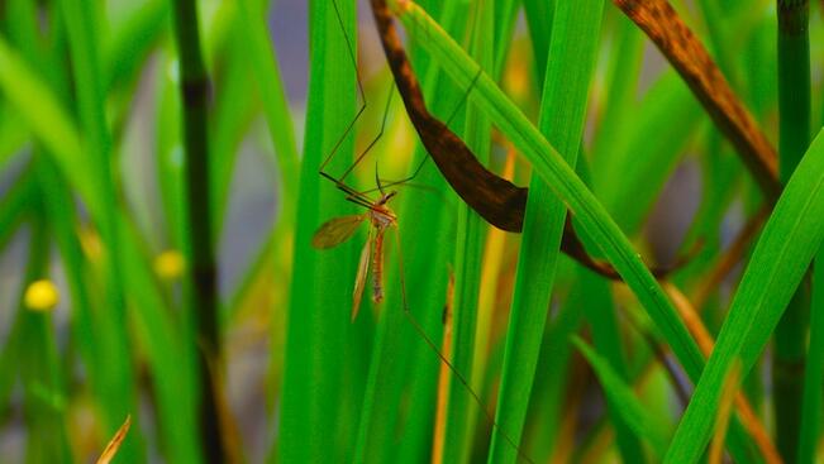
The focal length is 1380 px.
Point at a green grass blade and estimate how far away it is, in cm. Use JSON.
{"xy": [563, 190], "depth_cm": 19.6}
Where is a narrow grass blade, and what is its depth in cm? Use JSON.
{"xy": [625, 400], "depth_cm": 25.1}
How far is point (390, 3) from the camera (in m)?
0.194
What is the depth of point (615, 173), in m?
0.310
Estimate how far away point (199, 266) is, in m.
0.293
